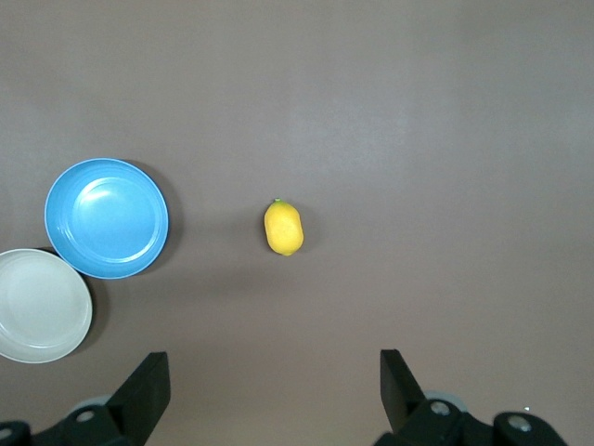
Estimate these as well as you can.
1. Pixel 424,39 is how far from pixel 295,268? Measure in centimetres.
43.4 centimetres
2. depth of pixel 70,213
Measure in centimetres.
58.7 centimetres
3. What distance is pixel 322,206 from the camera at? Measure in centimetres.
60.9 centimetres
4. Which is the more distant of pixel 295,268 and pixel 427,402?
pixel 295,268
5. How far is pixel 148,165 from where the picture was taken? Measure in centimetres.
59.2 centimetres
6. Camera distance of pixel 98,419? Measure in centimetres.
10.2 centimetres
